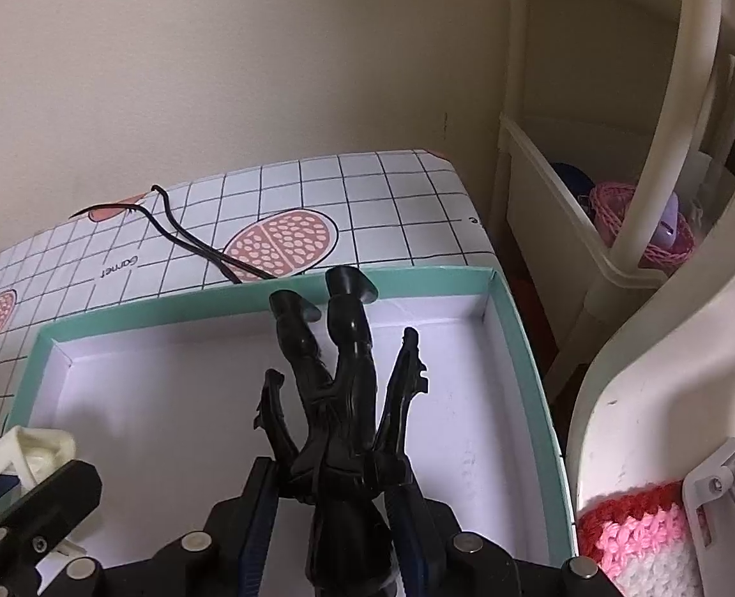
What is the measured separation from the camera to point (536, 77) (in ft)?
0.936

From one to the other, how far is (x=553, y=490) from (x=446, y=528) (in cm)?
5.0

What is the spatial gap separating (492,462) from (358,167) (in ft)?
0.712

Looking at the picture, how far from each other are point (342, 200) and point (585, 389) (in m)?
0.181

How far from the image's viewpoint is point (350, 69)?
0.983 ft

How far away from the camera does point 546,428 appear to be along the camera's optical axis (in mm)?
113

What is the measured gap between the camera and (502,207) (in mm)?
386

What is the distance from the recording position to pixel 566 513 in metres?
0.094

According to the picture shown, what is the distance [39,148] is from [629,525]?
54.3 cm

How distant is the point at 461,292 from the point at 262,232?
131 mm

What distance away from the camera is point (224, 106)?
1.014 feet

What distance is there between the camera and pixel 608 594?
0.051m

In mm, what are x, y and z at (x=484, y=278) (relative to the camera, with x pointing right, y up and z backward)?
(48, 9, -158)

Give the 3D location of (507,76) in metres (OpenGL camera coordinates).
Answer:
(0.126, 0.200, -0.293)

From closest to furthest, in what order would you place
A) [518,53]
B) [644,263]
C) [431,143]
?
[644,263]
[518,53]
[431,143]

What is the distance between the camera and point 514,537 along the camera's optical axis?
11.4 cm

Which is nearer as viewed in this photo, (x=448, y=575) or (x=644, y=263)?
(x=448, y=575)

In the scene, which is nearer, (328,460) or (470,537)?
(470,537)

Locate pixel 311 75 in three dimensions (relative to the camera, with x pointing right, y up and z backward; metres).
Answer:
(-0.042, 0.196, -0.300)

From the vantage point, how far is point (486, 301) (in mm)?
165

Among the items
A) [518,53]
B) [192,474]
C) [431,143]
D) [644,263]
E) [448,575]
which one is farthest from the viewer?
[431,143]

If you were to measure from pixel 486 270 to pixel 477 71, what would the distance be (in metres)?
0.248

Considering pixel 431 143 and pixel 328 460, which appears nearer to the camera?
pixel 328 460
